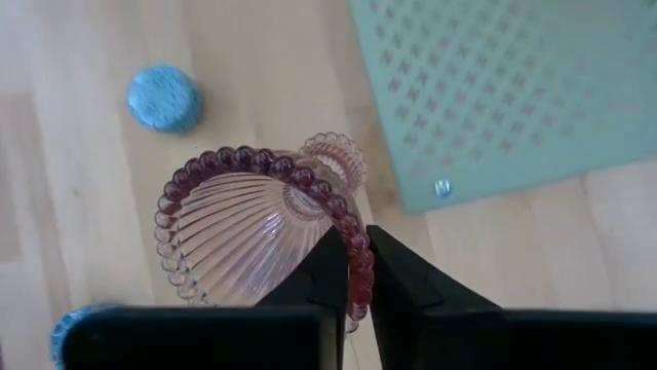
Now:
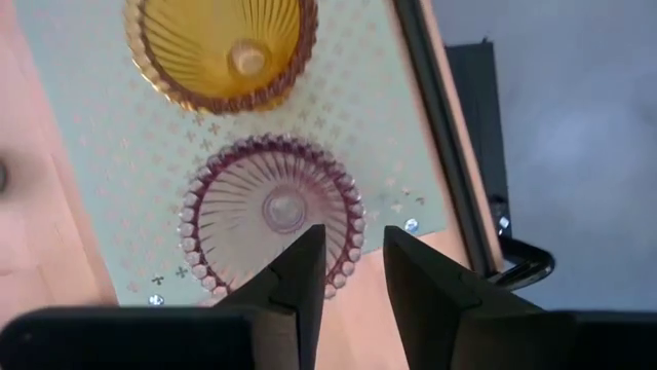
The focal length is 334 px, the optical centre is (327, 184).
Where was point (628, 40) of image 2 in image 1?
out of view
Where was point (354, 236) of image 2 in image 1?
moved
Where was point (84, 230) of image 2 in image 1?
hidden
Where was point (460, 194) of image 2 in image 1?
out of view
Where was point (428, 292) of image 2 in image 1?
on the gripper
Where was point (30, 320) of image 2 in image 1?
on the gripper
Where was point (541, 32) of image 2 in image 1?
out of view
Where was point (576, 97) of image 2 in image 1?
out of view
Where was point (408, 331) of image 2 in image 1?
on the gripper
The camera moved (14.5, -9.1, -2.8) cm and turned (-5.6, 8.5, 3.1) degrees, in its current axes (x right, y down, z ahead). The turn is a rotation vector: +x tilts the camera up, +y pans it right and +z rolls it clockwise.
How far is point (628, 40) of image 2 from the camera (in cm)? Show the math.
Same point in image 1: out of view, so can't triangulate
Depth by eye: about 114.6 cm
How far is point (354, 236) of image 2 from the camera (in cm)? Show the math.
Same point in image 1: it moved, so can't triangulate
Depth by eye: about 12.5 cm
